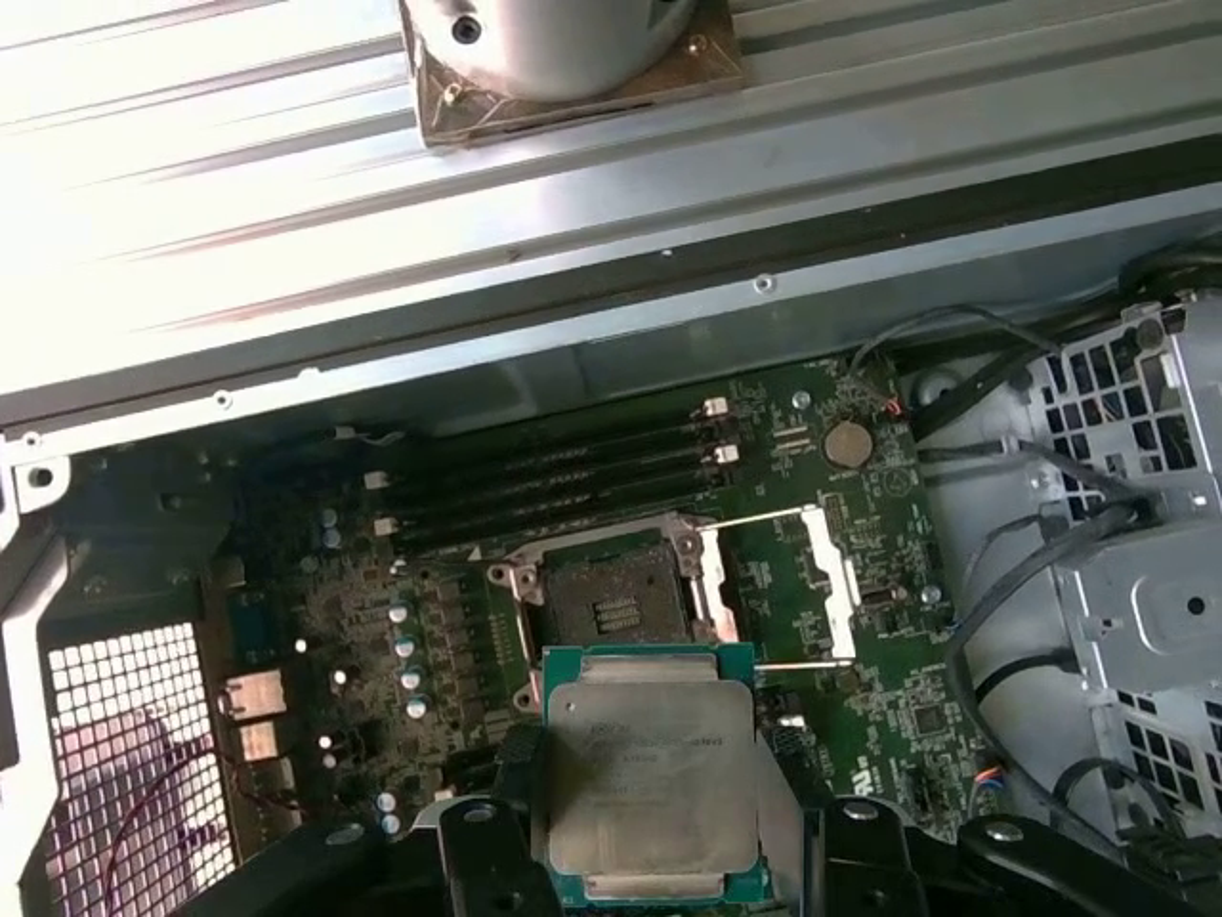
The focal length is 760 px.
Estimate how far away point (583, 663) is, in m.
0.161
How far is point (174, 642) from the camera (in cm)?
28.3
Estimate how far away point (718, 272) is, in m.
0.188
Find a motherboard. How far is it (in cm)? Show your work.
Location: (485, 530)
Endpoints: (275, 672), (948, 591)
Size in the image = √((948 − 275)² + (672 − 591)²) = 678 px
True size ≈ 28.4 cm
Depth = focal length × true size / size in the image = 760 × 28.4 / 678 = 31.8 cm
